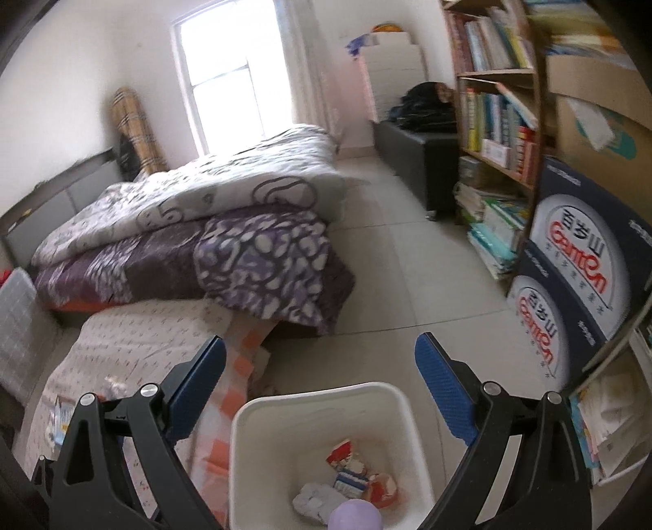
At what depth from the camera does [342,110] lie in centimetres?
197.5

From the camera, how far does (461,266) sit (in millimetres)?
818

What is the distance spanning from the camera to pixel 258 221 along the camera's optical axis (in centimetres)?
52.6

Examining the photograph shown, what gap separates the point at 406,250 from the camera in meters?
0.950

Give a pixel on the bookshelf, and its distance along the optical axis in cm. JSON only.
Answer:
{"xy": [497, 122], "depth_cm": 56.9}

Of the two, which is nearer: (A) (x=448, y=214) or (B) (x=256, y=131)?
(A) (x=448, y=214)

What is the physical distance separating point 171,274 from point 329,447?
1.671ft

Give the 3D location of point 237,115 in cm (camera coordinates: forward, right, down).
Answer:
(212.5, -85.2, -157.8)

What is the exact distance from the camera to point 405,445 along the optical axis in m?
0.251

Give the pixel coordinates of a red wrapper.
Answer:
(344, 451)

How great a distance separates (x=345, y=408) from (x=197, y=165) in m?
1.605

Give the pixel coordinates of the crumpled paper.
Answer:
[316,504]

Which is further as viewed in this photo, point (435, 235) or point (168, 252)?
point (435, 235)

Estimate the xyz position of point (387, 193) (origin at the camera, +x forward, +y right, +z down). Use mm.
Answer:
(1422, 399, -456)

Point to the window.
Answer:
(228, 78)

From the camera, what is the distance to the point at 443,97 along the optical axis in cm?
102.8

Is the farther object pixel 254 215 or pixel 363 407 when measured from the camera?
pixel 254 215

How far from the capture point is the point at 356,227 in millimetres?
1162

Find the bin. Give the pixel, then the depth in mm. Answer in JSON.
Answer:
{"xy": [318, 398], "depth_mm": 298}

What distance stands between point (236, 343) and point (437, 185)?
3.181 feet

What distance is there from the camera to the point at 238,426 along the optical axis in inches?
10.72

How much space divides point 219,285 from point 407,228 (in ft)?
2.836
